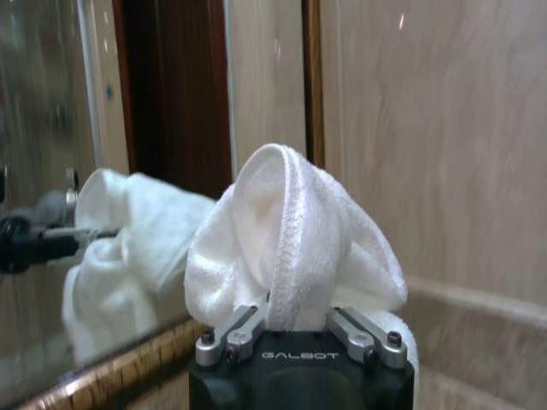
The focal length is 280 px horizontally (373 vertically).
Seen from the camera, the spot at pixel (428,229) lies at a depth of 48.2 centimeters.
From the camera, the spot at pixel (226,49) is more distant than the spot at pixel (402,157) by 29.3 centimeters.
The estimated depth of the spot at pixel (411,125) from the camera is 48.8 centimeters.
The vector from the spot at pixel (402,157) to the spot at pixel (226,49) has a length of 54.3 centimeters.
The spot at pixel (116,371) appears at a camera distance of 25.5 centimeters.
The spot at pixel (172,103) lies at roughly 118.0 centimeters from the camera.
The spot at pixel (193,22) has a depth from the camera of 101.5 centimeters.
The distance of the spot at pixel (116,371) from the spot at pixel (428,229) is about 47.6 centimeters.
